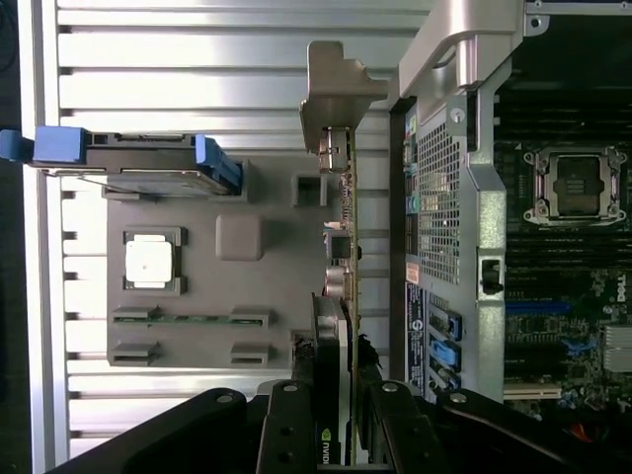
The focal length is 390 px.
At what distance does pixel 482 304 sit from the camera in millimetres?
221

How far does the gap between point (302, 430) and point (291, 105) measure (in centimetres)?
34.5

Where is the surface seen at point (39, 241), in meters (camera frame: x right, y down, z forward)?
(-0.271, 0.000, 0.377)

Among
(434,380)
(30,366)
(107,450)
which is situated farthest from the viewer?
(30,366)

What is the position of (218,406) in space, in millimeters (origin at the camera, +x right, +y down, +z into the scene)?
(-24, 40, 95)

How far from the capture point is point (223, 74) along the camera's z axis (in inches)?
14.92

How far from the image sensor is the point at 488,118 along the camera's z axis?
233 mm

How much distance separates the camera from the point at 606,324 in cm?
37.7

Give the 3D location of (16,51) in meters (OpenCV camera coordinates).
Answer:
(-0.295, -0.188, 0.380)

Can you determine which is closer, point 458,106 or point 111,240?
point 458,106

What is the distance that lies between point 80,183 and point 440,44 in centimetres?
34.5

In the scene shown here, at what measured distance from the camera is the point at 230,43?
37.8cm

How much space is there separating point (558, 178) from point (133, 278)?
41.2 cm

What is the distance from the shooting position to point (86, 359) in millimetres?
386

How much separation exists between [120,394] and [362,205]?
0.308m

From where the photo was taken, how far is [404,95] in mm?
323

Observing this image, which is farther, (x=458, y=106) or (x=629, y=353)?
(x=629, y=353)

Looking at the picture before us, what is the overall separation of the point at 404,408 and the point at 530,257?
0.334m

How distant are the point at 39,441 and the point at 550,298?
1.729 feet

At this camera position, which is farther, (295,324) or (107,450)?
(295,324)

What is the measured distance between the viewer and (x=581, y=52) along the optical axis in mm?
281

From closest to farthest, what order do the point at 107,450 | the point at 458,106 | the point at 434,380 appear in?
the point at 107,450 → the point at 458,106 → the point at 434,380

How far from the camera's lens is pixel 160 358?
14.91 inches
